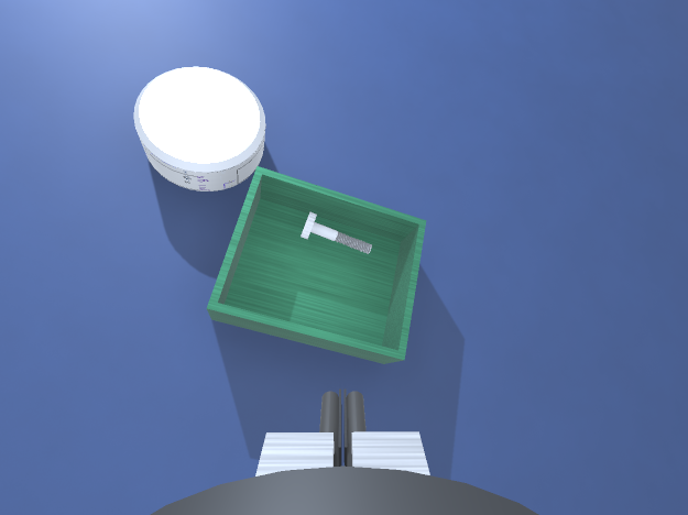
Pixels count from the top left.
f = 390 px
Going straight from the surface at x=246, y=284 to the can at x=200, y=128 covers 10.8cm.
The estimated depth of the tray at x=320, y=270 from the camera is 28.3cm.
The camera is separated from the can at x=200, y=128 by 26.1cm.
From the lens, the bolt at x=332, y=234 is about 28.0cm away.
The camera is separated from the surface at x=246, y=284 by 26.7cm.
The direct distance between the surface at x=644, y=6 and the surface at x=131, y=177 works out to 64.1cm.
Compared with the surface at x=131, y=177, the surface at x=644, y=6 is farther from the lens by 23.0cm.
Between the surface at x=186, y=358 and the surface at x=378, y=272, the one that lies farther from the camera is the surface at x=378, y=272.
